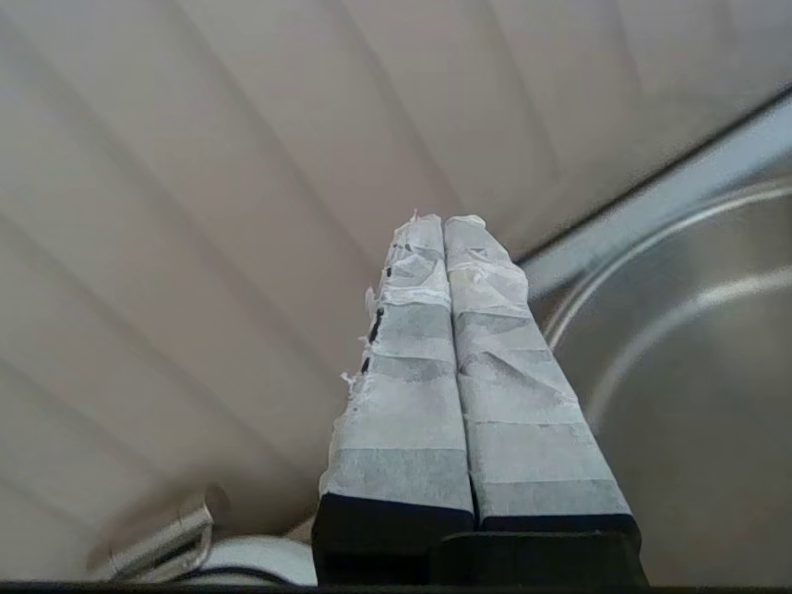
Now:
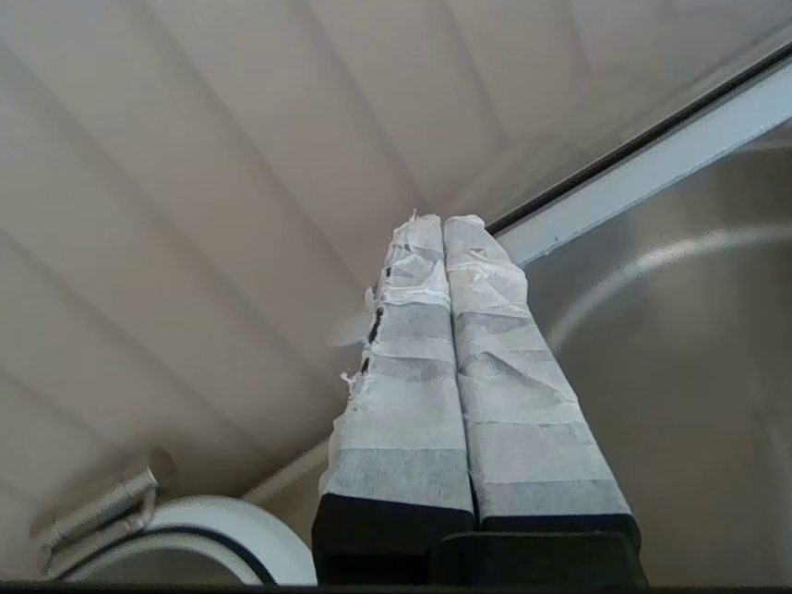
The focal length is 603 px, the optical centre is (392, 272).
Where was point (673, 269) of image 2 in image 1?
[736, 307]
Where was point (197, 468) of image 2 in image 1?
[247, 502]
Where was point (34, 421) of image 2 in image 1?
[92, 456]
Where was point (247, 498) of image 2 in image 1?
[293, 534]
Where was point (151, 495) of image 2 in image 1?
[207, 532]
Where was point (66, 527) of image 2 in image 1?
[122, 562]
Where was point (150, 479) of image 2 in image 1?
[205, 516]
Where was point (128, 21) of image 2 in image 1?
[194, 71]
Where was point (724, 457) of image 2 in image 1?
out of view
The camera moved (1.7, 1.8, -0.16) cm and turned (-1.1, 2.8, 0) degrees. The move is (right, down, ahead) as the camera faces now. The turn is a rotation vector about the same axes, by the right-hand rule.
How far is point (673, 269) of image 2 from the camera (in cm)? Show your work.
Match in image 1: (736, 307)
Lens distortion: small
Without the rotation = (736, 307) rotated by (1.1, -2.8, 0) degrees = (698, 295)
Shift in y = 295 - 269 = 26 px
Pixels from centre = 295 - 272 = 23 px
Depth = (focal length * move down - pixels from centre * move ahead) / shift = (603 * 1.8 - 23 * (-0.16)) / 26 = (1085.4 - (-3.68)) / 26 = 1089.08 / 26 = 41.9 cm
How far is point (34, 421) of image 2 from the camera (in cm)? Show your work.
Match in image 1: (92, 456)
Lens distortion: small
Without the rotation = (92, 456) rotated by (1.1, -2.8, 0) degrees = (56, 448)
Shift in y = 448 - 421 = 27 px
Pixels from centre = 448 - 272 = 176 px
Depth = (focal length * move down - pixels from centre * move ahead) / shift = (603 * 1.8 - 176 * (-0.16)) / 27 = (1085.4 - (-28.16)) / 27 = 1113.56 / 27 = 41.2 cm
